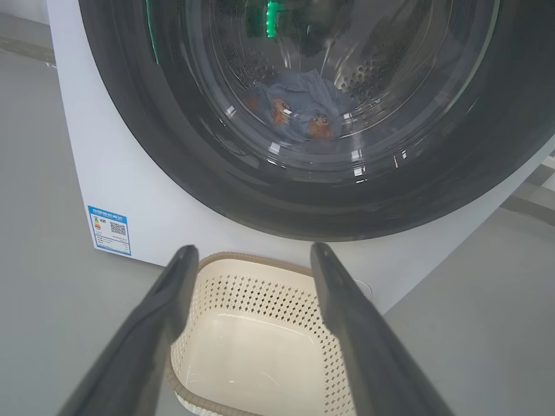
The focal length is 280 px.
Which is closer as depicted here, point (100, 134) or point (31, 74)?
point (100, 134)

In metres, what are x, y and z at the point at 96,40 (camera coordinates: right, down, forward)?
(-0.160, -0.148, 0.231)

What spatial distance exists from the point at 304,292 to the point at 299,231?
0.16 m

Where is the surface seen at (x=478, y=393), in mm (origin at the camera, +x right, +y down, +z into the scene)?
(369, 341, 518)

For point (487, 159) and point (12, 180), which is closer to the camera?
point (487, 159)

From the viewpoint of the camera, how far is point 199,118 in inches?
12.05

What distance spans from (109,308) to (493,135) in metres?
0.56

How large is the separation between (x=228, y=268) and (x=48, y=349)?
0.28m

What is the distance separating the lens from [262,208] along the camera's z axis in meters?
0.35

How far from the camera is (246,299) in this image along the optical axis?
49.2 centimetres

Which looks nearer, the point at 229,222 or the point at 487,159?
the point at 487,159

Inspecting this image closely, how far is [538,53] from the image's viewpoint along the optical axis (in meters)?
0.23

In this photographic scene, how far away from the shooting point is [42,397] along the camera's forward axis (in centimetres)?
33.3

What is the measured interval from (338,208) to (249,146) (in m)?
0.13

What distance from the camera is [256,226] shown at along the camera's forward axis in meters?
0.37

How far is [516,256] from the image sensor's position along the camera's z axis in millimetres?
919

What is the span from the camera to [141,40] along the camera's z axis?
0.25m

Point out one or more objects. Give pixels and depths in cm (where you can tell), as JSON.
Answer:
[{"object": "blue clothes", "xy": [297, 110]}, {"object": "washing machine door", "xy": [169, 144], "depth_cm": 30.7}]
